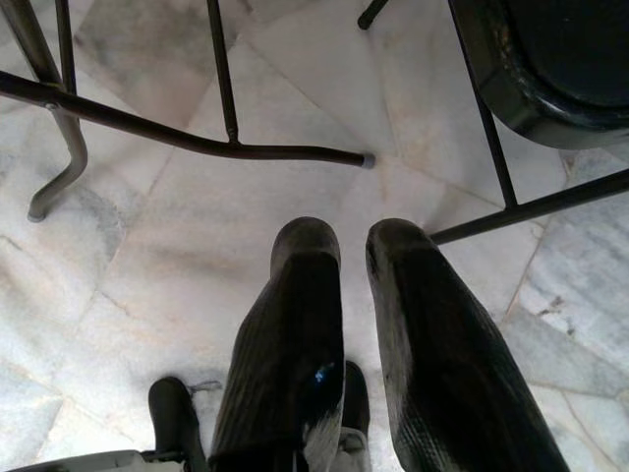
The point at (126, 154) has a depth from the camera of 72.2 centimetres.
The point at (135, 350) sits 67.0 centimetres from the camera.
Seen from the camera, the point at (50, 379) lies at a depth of 68.1 centimetres.
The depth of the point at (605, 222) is 62.9 centimetres.
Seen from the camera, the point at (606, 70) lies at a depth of 25.0 centimetres.
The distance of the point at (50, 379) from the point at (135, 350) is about 16.0 centimetres.
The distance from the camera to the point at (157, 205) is 70.1 centimetres.
